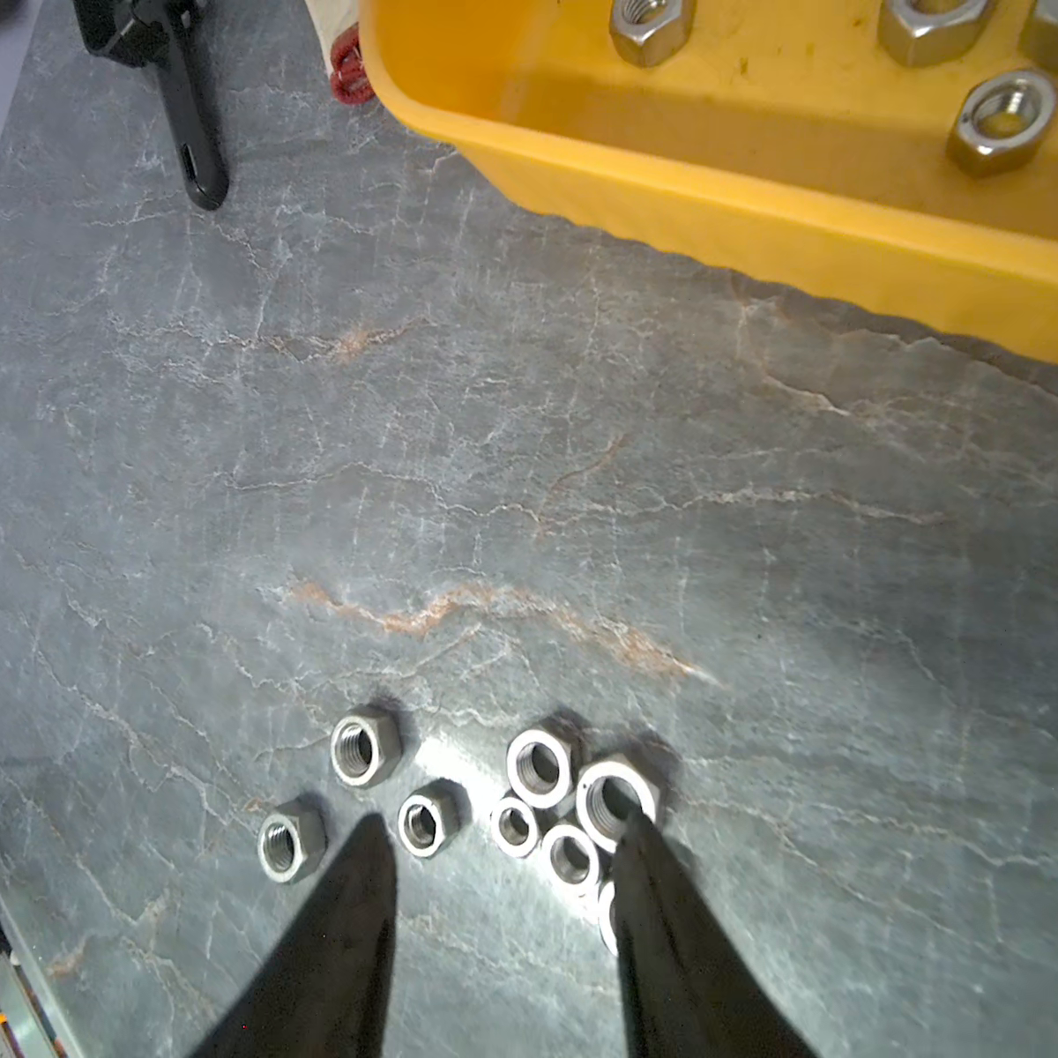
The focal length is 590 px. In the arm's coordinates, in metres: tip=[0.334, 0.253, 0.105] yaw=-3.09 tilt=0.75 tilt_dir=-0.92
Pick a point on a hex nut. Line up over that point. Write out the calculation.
Hex nut: pixel (291, 831)
Where the gripper would land: (644, 742)
Error right in the image ≈ -0.131 m
Error up in the image ≈ -0.042 m
Image right, in the arm's axes = (cos(yaw), sin(yaw)) = (cos(-3.09), sin(-3.09)) = (-0.999, -0.052)
Image up, in the arm's axes = (-sin(yaw), cos(yaw)) = (0.052, -0.999)
Move = error right · image right + error up · image up = -0.131 · (-0.999, -0.052) + (-0.042) · (0.052, -0.999) = (0.129, 0.049) m
Target = tip + move = (0.334, 0.253) + (0.129, 0.049) = (0.463, 0.302) m
Length of the move = √(0.129² + 0.049²) = 0.138 m
Already lined up (within 0.02 m)? 0.138 ≥ 0.02, so no
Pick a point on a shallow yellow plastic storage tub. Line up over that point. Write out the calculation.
Shallow yellow plastic storage tub: pixel (761, 156)
Where the gripper would land: (644, 742)
Error right in the image ≈ 0.040 m
Error up in the image ≈ 0.159 m
Image right, in the arm's axes = (cos(yaw), sin(yaw)) = (cos(-3.09), sin(-3.09)) = (-0.999, -0.052)
Image up, in the arm's axes = (-sin(yaw), cos(yaw)) = (0.052, -0.999)
Move = error right · image right + error up · image up = 0.040 · (-0.999, -0.052) + 0.159 · (0.052, -0.999) = (-0.032, -0.161) m
Target = tip + move = (0.334, 0.253) + (-0.032, -0.161) = (0.302, 0.092) m
Length of the move = √((-0.032)² + (-0.161)²) = 0.164 m
Already lined up (within 0.02 m)? 0.164 ≥ 0.02, so no
